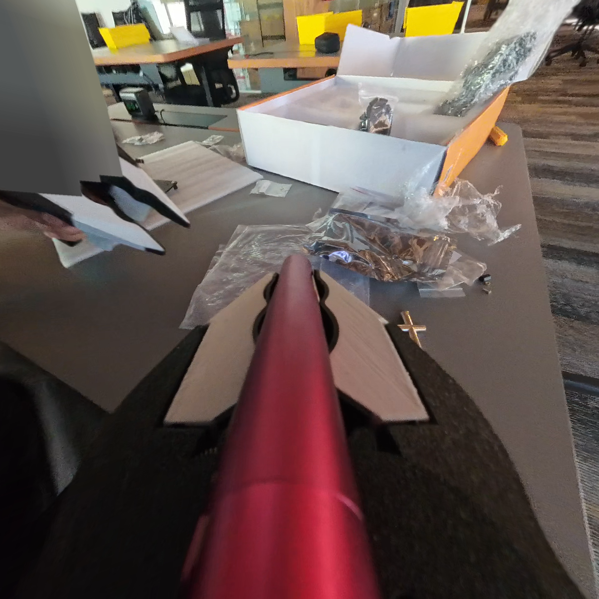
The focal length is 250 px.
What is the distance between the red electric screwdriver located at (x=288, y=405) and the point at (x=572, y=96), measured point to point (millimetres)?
4436
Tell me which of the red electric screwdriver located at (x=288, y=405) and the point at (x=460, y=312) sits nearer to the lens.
red electric screwdriver located at (x=288, y=405)
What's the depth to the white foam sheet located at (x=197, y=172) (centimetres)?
46.3
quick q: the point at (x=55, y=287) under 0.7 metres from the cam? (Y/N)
Y
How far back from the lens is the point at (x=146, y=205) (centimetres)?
24.7
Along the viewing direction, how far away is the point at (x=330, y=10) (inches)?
103.0
